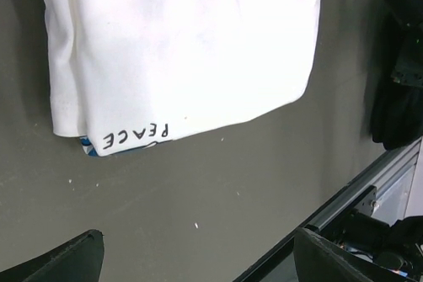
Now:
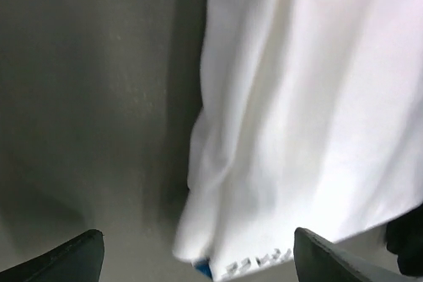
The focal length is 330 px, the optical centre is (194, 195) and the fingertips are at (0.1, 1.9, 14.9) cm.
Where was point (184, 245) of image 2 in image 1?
[60, 121]
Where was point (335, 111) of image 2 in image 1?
out of view
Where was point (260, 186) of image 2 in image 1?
[104, 53]
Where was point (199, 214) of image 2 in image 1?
[60, 87]
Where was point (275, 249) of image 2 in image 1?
[151, 124]
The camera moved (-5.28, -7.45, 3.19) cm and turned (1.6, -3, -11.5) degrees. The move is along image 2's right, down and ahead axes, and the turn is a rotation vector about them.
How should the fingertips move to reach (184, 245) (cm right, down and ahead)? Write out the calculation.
Match in image 1: (60, 121)
Lens distortion: small
With the camera's turn undone = (60, 121) rotated by (-1.6, 3, 11.5) degrees = (96, 109)
Shift in y = 109 - 245 = -136 px
Pixels from centre = 109 - 195 = -86 px
Depth = (focal length × move down - pixels from centre × move ahead) / shift = (330 × (-7.45) - (-86) × 3.19) / (-136) = (-2458.5 - (-274.34)) / (-136) = -2184.16 / (-136) = 16.1 cm
Right of the camera = (x - centre x) × depth / focal length = (184 - 194) × 16.1 / 330 = -0.5 cm
Down from the camera = (y - centre y) × depth / focal length = (245 - 195) × 16.1 / 330 = 2.4 cm
Offset = (right, down, depth) - fingertips = (-0.5, 2.4, 16.1) - (0.1, 1.9, 14.9) = (-0.6, 0.5, 1.2) cm
Is that point where the fingertips would close? maybe
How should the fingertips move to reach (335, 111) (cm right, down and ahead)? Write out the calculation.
Match in image 1: out of view, so can't triangulate
Estimated depth ≈ 14.3 cm
Right of the camera = (x - centre x) × depth / focal length = (335 - 194) × 14.3 / 330 = 6.1 cm
Down from the camera = (y - centre y) × depth / focal length = (111 - 195) × 14.3 / 330 = -3.6 cm
Offset = (right, down, depth) - fingertips = (6.1, -3.6, 14.3) - (0.1, 1.9, 14.9) = (6.0, -5.5, -0.6) cm
Is that point where the fingertips would close? no
